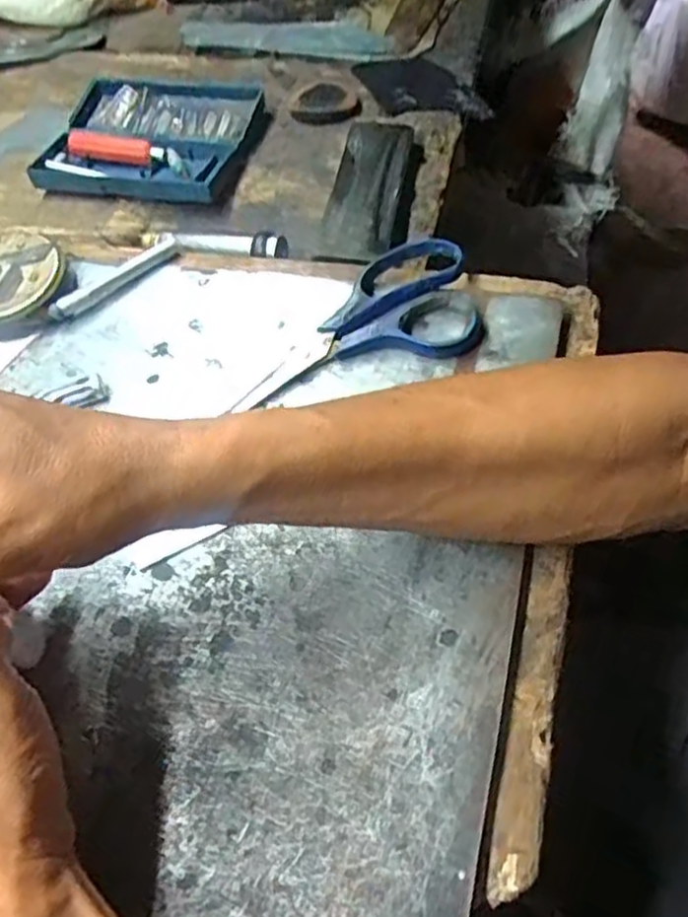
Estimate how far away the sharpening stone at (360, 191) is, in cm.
51.5
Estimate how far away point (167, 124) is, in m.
0.55
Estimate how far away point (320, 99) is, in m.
0.58
